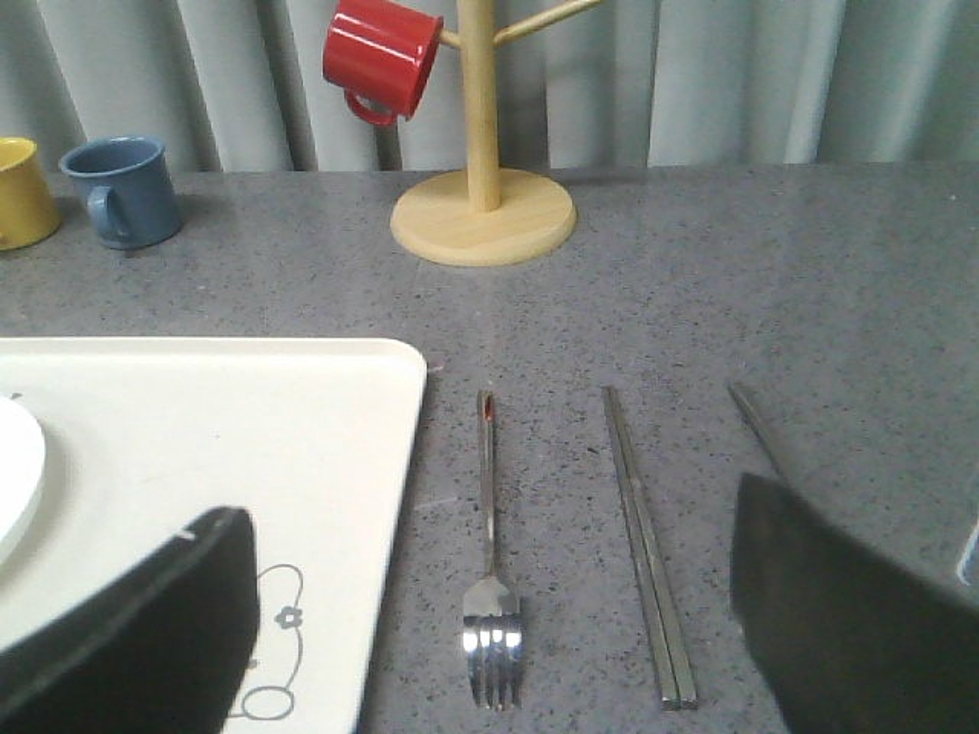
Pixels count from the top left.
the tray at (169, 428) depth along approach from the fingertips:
28.6 centimeters
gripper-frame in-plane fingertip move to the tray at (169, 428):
left: 18.3 centimeters, down: 12.1 centimeters
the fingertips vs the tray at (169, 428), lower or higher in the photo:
lower
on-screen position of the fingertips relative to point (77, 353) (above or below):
below
